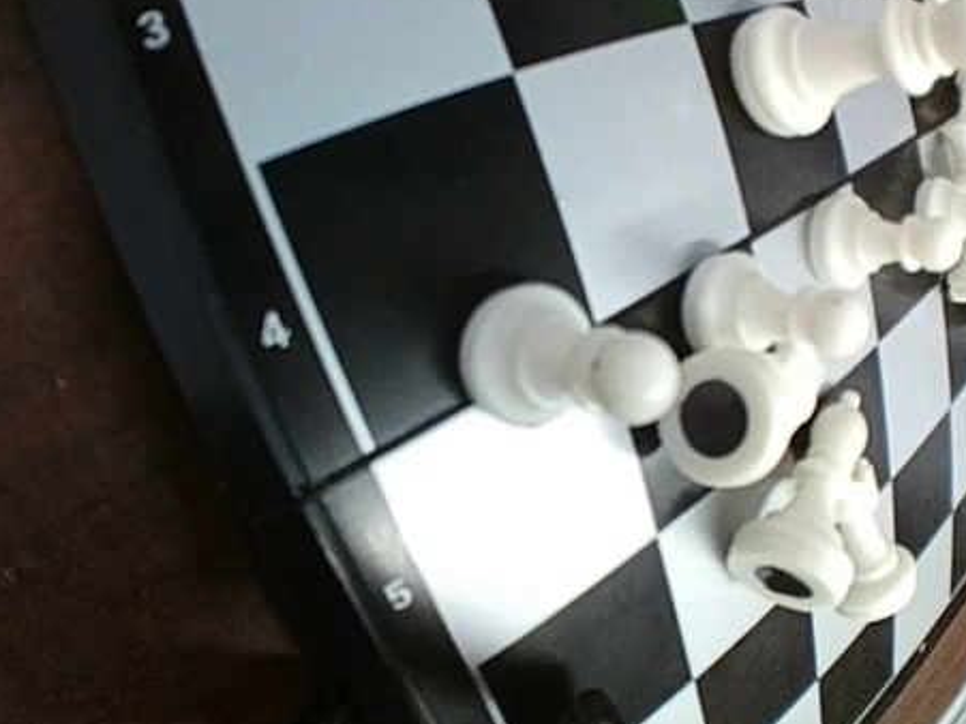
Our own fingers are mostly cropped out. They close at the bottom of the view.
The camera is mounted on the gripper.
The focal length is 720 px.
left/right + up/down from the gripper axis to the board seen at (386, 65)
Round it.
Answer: left 1 centimeter, up 8 centimeters
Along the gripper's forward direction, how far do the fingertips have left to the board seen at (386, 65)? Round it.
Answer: 2 centimeters
